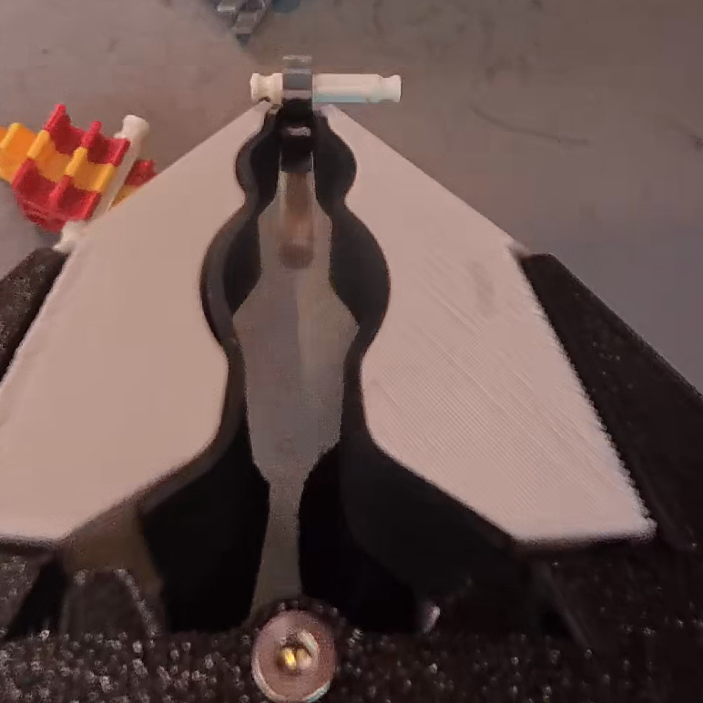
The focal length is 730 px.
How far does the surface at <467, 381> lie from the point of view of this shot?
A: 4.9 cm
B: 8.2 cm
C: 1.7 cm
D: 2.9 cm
B: 8.2 cm
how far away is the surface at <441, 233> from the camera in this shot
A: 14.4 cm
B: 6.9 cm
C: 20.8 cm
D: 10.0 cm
D: 10.0 cm
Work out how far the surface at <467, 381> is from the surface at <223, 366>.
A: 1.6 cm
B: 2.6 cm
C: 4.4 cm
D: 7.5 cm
B: 2.6 cm
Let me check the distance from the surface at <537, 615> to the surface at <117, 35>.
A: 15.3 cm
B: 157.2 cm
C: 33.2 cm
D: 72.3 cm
A: 15.3 cm
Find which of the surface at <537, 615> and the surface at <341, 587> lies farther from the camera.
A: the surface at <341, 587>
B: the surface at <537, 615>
A: the surface at <341, 587>
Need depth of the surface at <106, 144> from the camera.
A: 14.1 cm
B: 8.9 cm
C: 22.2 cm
A: 14.1 cm
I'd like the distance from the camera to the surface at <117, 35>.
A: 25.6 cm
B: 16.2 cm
B: 16.2 cm
